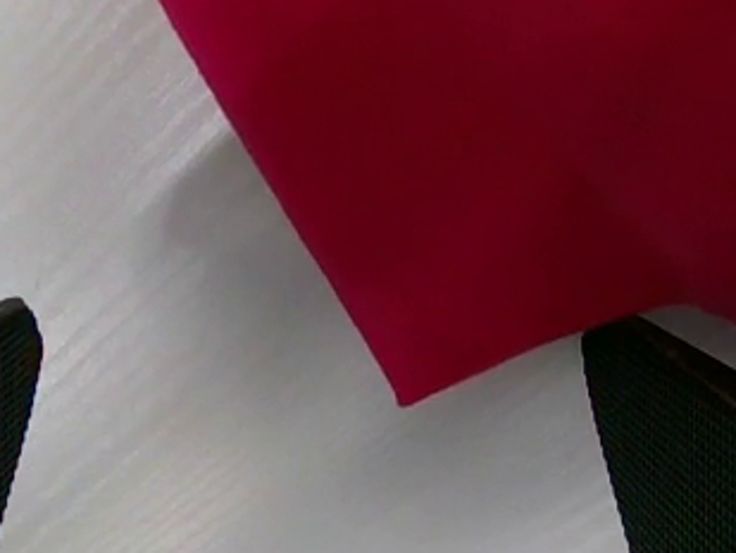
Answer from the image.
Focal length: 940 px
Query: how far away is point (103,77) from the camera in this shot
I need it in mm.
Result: Estimated at 158 mm.
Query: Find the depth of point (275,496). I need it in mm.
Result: Approximately 185 mm.
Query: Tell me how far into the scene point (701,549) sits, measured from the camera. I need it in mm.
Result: Somewhere near 109 mm.
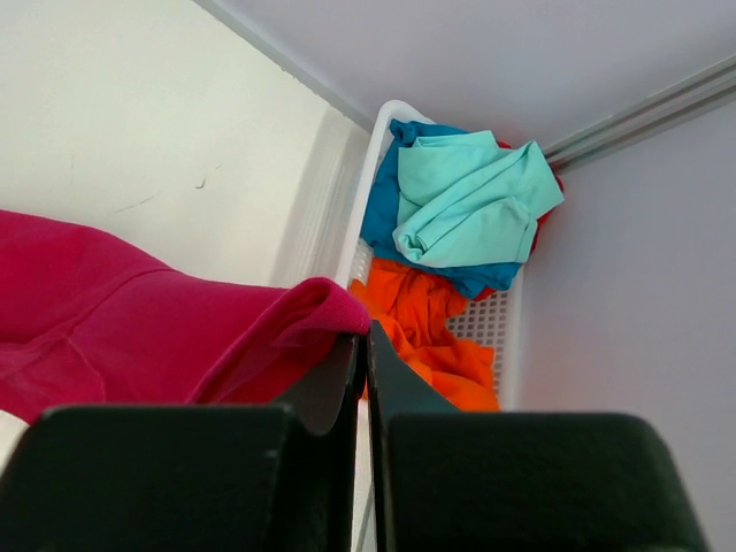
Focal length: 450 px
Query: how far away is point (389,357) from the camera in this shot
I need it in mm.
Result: Estimated at 109 mm.
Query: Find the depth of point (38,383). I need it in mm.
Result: Approximately 306 mm.
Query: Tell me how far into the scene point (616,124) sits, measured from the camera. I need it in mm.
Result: Somewhere near 543 mm.
